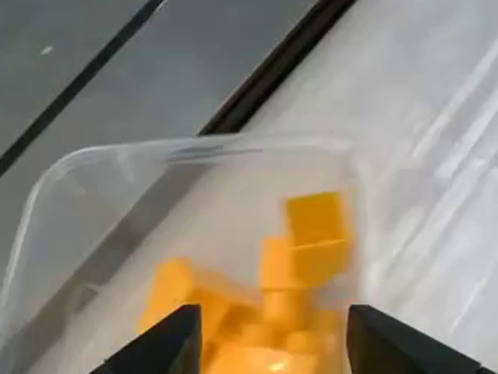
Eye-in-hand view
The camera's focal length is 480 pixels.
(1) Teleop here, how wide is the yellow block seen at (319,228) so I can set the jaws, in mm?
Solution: 29
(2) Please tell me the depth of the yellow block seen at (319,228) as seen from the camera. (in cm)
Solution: 24.1
